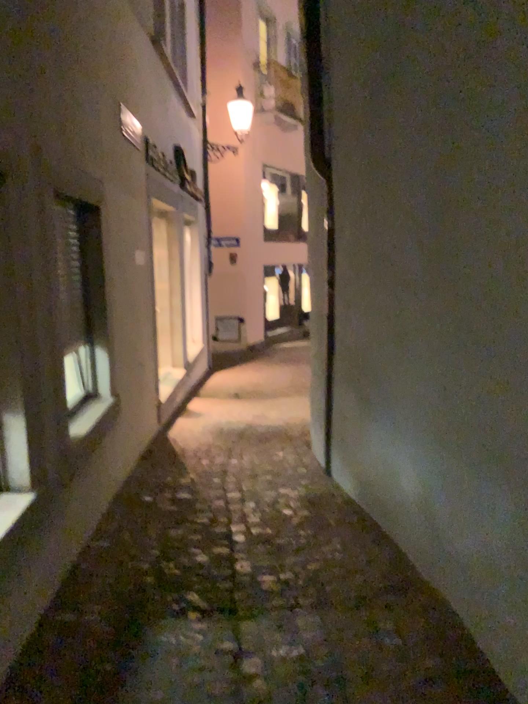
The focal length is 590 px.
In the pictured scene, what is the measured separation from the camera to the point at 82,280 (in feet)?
10.6

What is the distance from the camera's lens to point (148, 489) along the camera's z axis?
3949 millimetres

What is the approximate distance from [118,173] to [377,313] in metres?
1.90

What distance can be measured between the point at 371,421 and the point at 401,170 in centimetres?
139

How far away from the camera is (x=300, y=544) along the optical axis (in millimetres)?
3104

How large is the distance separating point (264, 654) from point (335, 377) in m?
2.12

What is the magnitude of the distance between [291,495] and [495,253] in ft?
7.92

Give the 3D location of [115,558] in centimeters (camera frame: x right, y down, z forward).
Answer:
(-73, 106, 291)

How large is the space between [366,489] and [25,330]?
2.17m

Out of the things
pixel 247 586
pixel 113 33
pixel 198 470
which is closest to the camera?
pixel 247 586

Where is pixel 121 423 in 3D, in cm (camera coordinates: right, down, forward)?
(-90, 50, 374)

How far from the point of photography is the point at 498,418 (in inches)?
76.6

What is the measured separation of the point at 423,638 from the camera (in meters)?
2.20

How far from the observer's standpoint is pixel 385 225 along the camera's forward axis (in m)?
2.92

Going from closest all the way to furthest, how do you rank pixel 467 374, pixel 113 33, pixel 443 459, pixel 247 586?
pixel 467 374 < pixel 443 459 < pixel 247 586 < pixel 113 33

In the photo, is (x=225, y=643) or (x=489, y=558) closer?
(x=489, y=558)

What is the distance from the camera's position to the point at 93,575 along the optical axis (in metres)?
2.72

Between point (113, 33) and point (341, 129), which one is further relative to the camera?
point (113, 33)

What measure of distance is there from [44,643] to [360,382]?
2110 mm

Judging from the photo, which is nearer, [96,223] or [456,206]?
[456,206]

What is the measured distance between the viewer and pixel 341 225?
3.59 meters

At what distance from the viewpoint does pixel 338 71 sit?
334cm

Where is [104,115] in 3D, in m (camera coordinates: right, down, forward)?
(-0.94, -1.36, 3.48)
